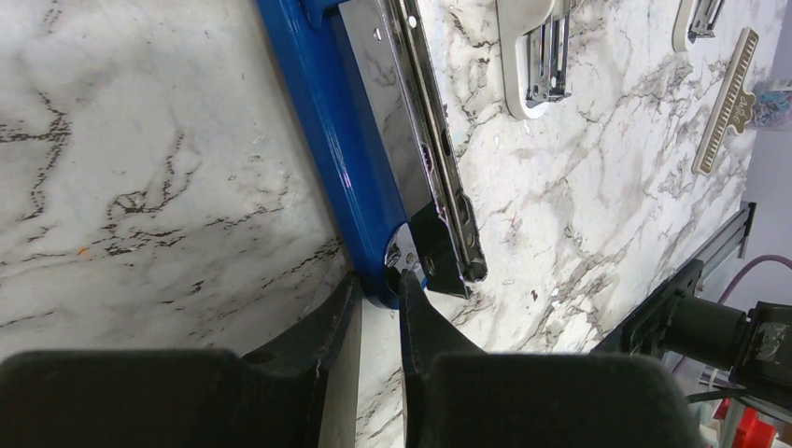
Input: how far forward along the tool axis is the ruler at [735, 102] relative to the finger tips
In metres, please.
Output: 0.263 m
Input: Where is the ruler at [735, 102] left-right relative to the gripper fingers, and how far, in metres?
Output: right 0.338 m
